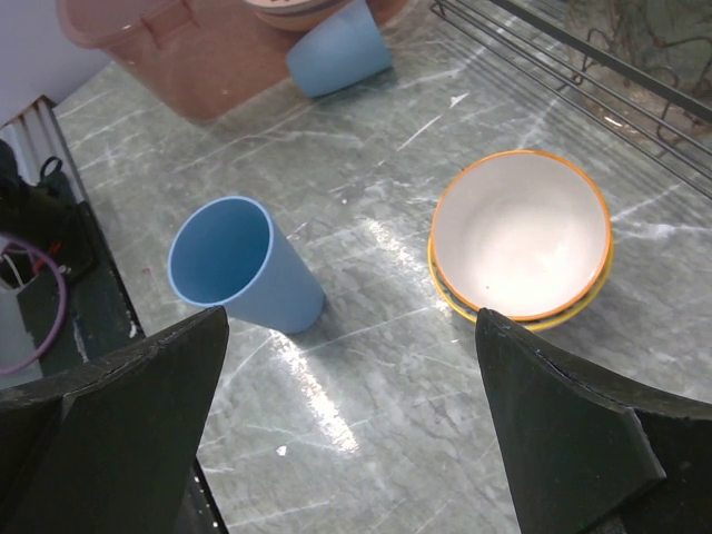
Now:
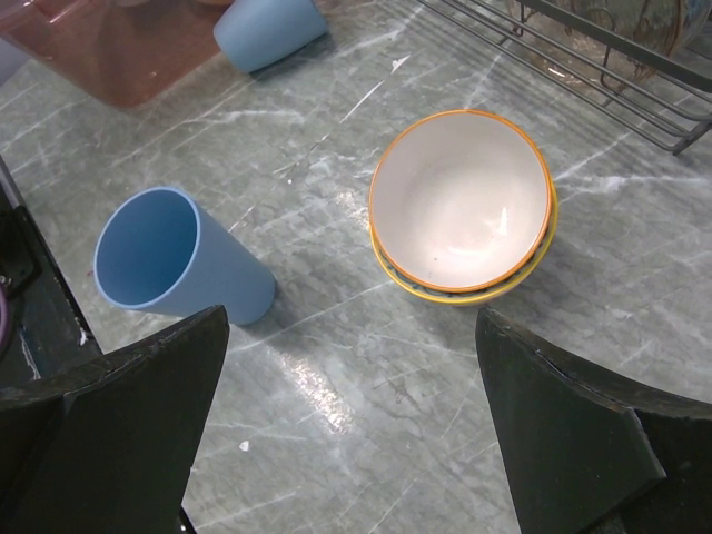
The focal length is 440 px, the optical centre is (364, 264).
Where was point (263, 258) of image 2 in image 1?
[313, 271]
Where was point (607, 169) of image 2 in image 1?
[657, 217]
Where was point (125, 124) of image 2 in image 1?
[189, 133]
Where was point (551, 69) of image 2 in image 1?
[607, 117]
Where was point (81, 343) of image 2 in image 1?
[131, 335]
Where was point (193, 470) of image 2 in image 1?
[225, 469]
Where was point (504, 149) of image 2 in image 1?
[566, 190]
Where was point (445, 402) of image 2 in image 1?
[484, 427]
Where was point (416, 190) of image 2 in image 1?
[475, 221]
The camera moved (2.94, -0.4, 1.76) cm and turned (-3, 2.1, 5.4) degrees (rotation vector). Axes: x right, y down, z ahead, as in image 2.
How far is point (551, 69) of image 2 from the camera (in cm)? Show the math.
Match in image 1: (607, 117)
Lens distortion: small
Corrected for the turn = (607, 117) rotated by (3, -2.1, -5.4) degrees = (575, 72)
Disparity in x = 575 - 551 = 24 px
Pixels from centre = 575 - 364 = 211 px
Depth = (focal length · move right - pixels from centre · move ahead) / disparity = (440 · 2.94 - 211 · 1.76) / 24 = (1293.6 - 371.36) / 24 = 922.24 / 24 = 38.4 cm
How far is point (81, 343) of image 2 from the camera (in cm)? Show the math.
Match in image 1: (131, 335)
Lens distortion: small
Corrected for the turn = (131, 335) rotated by (3, -2.1, -5.4) degrees = (119, 335)
Disparity in x = 119 - 81 = 38 px
Pixels from centre = 119 - 364 = -245 px
Depth = (focal length · move right - pixels from centre · move ahead) / disparity = (440 · 2.94 - (-245) · 1.76) / 38 = (1293.6 - (-431.2)) / 38 = 1724.8 / 38 = 45.4 cm
